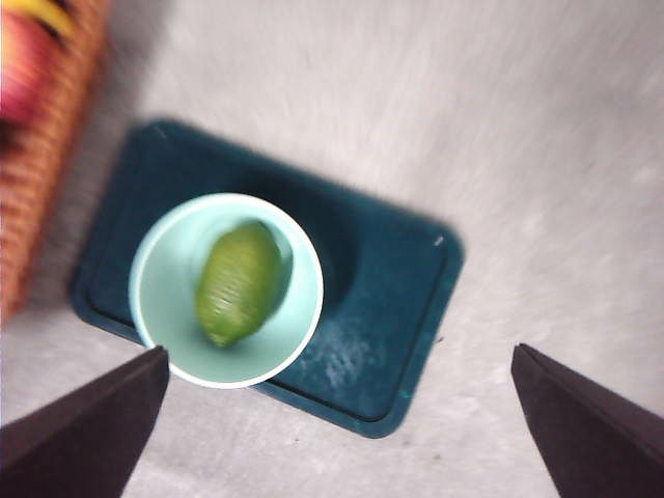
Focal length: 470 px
the wicker basket at column 35, row 150 offset left or right - 191 mm to the left
the dark tray at column 390, row 261 offset left or right - 37 mm to the right
the banana at column 52, row 15 offset left or right - 194 mm to the left
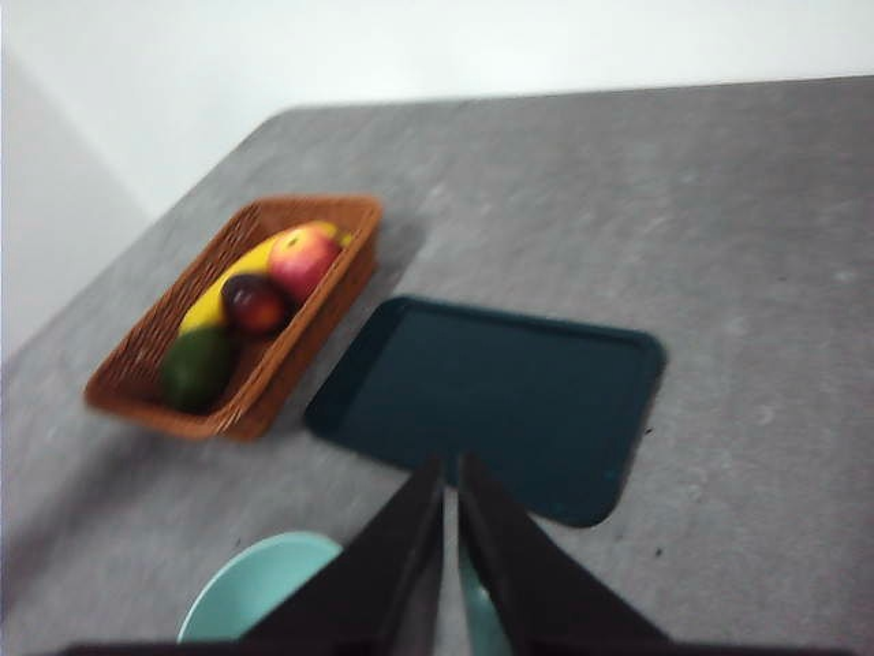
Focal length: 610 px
the teal bowl at column 265, row 573 offset left or right - 117 mm to the left
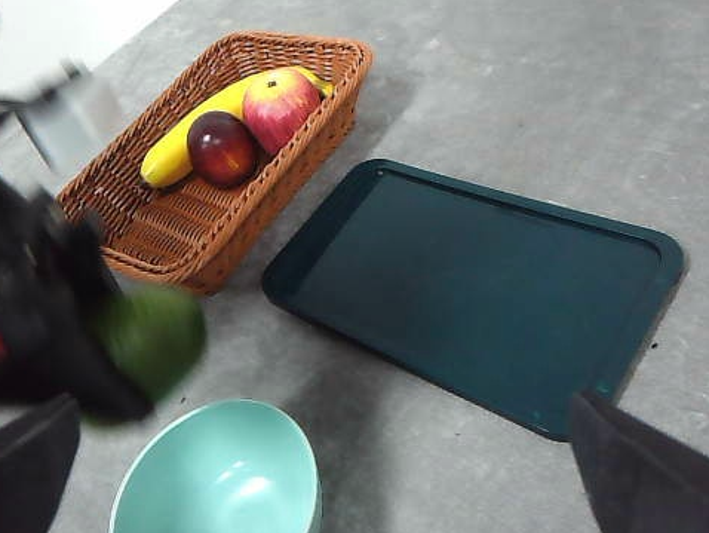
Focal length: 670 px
the bowl at column 217, row 504 offset left or right - 65 mm to the left
